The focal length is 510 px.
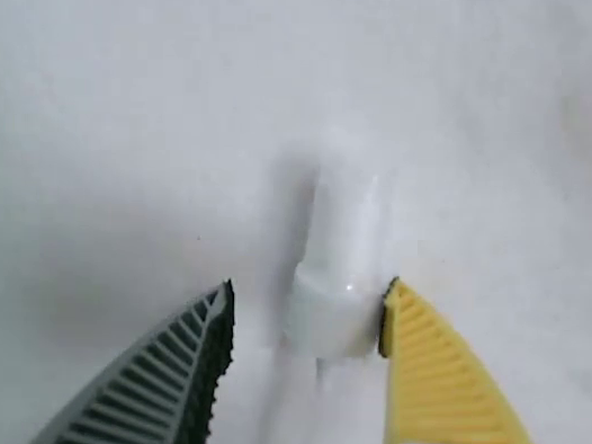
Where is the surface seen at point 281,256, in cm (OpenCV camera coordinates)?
(-0.4, 0.9, 13.4)

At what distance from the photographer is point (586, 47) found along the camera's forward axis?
11.9cm

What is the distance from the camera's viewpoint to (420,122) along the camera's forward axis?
0.123 m

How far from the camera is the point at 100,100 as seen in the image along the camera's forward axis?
0.403 feet

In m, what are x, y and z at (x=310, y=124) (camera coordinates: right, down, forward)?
(0.003, -0.024, 0.124)

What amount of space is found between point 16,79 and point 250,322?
0.281 ft

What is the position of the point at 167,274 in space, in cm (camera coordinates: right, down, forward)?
(-3.5, 1.4, 13.6)

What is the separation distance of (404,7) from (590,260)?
8.0 centimetres

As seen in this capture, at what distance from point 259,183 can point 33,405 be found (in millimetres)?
95

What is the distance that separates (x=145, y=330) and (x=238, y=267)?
0.033 m

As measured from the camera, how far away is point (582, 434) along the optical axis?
15.3 cm

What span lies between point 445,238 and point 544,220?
25mm

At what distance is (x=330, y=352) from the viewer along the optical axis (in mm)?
116

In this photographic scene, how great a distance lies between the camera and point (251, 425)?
0.150m

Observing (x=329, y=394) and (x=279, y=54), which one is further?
(x=329, y=394)

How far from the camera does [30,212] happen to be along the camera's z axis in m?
0.130

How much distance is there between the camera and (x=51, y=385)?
5.72 inches

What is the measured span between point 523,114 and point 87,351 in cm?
13.0

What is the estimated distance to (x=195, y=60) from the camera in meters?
0.120

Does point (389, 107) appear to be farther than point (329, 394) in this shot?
No
